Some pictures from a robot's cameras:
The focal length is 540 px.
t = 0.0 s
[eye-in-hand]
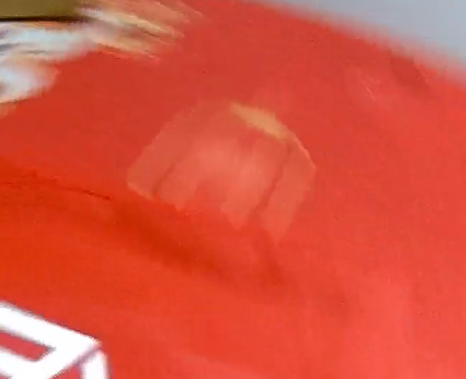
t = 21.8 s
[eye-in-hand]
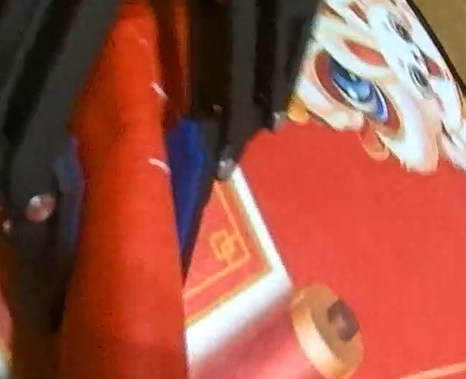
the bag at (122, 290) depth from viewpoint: 129 mm
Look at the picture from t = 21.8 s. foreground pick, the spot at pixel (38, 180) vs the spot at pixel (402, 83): the spot at pixel (38, 180)
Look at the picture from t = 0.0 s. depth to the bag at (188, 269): 242 mm
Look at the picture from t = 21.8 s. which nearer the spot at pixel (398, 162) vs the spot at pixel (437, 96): the spot at pixel (398, 162)
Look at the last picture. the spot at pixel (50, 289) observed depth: 139 mm
